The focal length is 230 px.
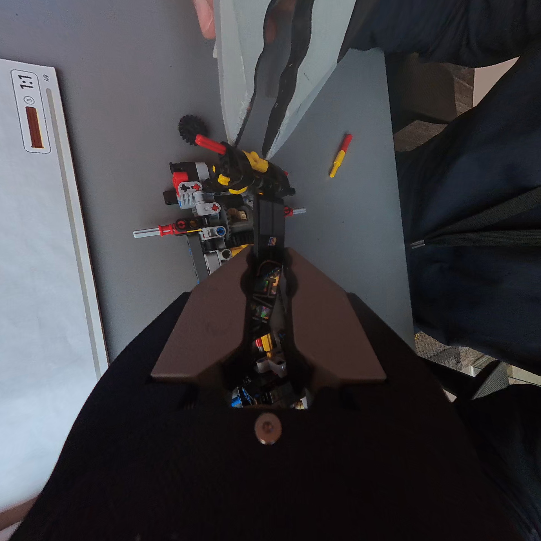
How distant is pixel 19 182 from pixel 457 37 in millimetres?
437

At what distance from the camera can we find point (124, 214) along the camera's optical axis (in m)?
0.153

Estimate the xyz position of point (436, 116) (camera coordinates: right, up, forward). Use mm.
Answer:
(289, 267, 394)

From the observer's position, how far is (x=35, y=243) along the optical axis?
5.14 inches

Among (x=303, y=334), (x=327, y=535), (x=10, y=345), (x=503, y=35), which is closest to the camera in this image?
(x=327, y=535)

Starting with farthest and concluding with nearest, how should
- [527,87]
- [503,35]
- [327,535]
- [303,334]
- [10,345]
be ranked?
[503,35] → [527,87] → [10,345] → [303,334] → [327,535]

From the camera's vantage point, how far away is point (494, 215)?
23.1 centimetres

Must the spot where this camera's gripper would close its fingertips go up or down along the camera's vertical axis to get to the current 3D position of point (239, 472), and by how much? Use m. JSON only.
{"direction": "down", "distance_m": 0.054}

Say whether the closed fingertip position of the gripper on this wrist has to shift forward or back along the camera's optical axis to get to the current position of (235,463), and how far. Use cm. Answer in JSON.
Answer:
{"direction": "back", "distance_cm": 10.8}

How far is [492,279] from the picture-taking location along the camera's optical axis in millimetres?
235

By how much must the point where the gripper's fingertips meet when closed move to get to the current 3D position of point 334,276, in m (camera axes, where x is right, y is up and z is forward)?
(0.066, -0.022, 0.083)

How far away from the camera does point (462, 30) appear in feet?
0.836

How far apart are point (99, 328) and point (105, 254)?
0.047m

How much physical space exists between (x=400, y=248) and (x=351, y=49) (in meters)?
0.237

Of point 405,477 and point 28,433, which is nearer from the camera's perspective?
point 405,477

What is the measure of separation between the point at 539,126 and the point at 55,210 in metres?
0.384

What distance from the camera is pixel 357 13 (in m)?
0.121

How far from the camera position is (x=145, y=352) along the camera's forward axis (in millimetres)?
70

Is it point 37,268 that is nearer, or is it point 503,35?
point 37,268

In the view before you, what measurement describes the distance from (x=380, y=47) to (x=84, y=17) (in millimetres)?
303

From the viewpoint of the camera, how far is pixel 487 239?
0.235 metres

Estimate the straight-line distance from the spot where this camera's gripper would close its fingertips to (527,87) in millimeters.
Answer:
293

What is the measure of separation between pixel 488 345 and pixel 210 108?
38.9 cm

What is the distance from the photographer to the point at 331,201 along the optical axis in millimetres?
237

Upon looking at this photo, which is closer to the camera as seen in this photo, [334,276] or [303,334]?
[303,334]

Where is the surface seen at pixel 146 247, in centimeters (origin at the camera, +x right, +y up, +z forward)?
(-8.6, 1.6, 15.8)

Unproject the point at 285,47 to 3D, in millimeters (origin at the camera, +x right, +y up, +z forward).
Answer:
(14, 213, 217)
